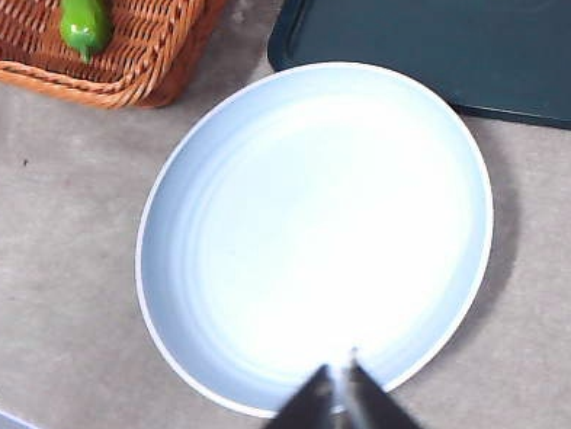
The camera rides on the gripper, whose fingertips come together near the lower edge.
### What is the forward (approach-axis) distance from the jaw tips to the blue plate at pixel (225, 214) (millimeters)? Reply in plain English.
The along-axis distance from the fingertips to the blue plate at pixel (225, 214) works out to 267 mm.

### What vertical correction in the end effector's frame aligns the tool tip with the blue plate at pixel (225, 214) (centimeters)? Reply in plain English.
In the tool frame, the vertical correction needed to align with the blue plate at pixel (225, 214) is 4.7 cm down.

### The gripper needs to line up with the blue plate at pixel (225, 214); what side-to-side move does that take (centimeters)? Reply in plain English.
The lateral offset of the blue plate at pixel (225, 214) from the gripper fingertips is 6.8 cm left.

